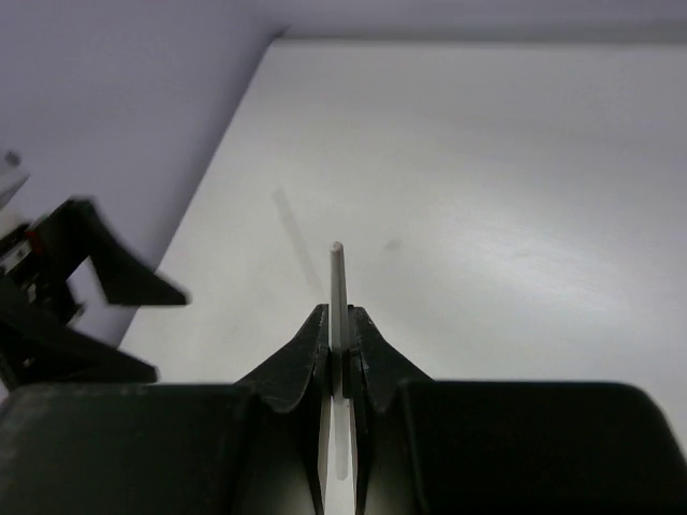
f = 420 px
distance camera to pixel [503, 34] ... 472 mm.
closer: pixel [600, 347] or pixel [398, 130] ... Pixel [600, 347].
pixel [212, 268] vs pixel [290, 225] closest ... Pixel [290, 225].
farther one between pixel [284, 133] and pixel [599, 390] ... Pixel [284, 133].
